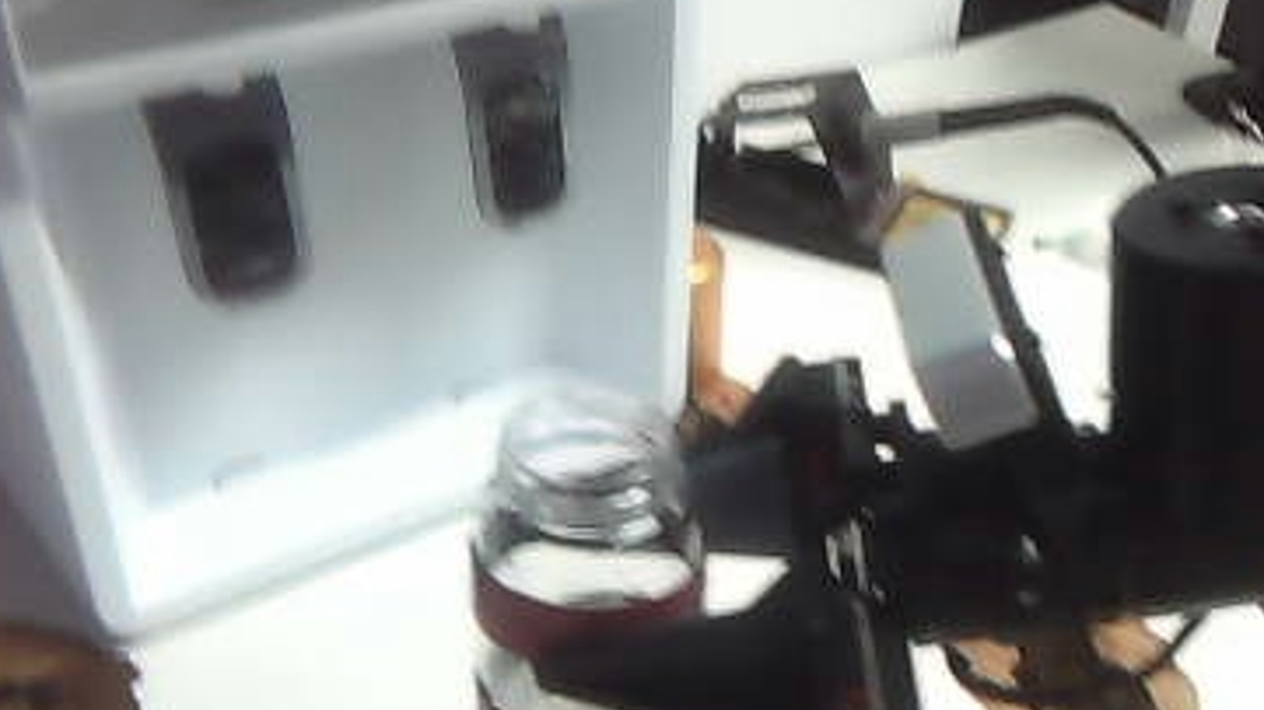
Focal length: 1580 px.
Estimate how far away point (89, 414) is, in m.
0.523
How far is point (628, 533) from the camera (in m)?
0.403
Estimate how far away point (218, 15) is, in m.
0.454
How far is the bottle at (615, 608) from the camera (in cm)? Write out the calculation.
Physical span ≈ 5.8 cm
Endpoints: (474, 608), (698, 608)
Span in pixels = 698 - 474 = 224 px
Distance from the camera = focal length * physical span / span in pixels = 1580 * 5.8 / 224 = 40.9 cm
